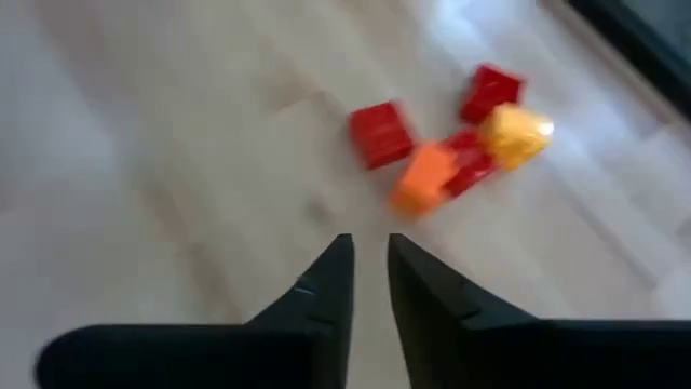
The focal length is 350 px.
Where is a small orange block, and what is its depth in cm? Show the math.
Position in the image: (418, 195)
Endpoints: (408, 215), (446, 148)
Size in the image = √((446 - 408)² + (215 - 148)²) = 77 px
Physical size ≈ 4.3 cm
Depth = focal length · physical size / size in the image = 350 · 4.3 / 77 = 19.5 cm
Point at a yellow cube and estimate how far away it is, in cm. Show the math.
Position in the image: (514, 130)
Endpoints: (496, 108), (534, 155)
Size in the image = √((534 - 496)² + (155 - 108)²) = 60 px
Physical size ≈ 3.5 cm
Depth = focal length · physical size / size in the image = 350 · 3.5 / 60 = 20.4 cm
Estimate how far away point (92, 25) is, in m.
0.223
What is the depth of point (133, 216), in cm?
18.5
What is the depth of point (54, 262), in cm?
17.2
